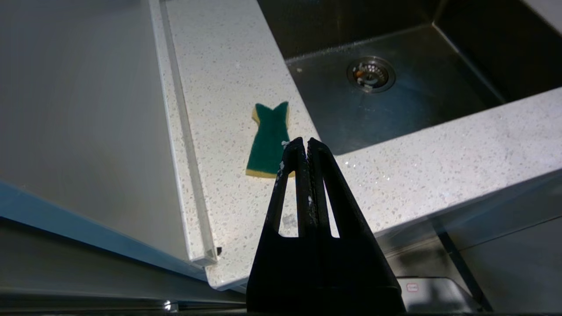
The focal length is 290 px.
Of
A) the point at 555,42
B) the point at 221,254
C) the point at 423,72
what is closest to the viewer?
the point at 221,254

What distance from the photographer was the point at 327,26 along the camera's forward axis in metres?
0.715

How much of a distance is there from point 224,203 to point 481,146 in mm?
316

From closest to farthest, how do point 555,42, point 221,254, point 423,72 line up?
point 221,254
point 555,42
point 423,72

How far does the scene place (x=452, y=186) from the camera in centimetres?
32.2

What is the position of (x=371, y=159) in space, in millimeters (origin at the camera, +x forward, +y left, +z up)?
(342, -109, 4)

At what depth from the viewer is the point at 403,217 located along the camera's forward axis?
1.015ft

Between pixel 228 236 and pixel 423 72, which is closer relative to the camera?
pixel 228 236

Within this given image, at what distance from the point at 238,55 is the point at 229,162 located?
186mm

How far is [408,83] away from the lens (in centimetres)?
66.7

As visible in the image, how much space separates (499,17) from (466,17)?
0.086 metres

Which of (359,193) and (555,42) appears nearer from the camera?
(359,193)

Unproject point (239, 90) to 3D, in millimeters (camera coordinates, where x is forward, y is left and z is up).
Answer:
(404, 60, 103)

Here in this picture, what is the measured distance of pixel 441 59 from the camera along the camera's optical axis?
696 mm

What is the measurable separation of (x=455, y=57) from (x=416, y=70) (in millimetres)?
107

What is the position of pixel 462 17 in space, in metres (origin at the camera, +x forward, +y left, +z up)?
(0.654, -0.421, 0.340)

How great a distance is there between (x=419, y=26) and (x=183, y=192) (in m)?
0.773

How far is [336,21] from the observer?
27.82 inches

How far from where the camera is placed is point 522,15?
52.5cm

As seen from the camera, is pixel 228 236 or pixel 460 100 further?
pixel 460 100

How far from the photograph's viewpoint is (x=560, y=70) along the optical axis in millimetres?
489

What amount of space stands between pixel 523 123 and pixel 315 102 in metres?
0.395

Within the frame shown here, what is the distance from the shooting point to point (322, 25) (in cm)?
71.1
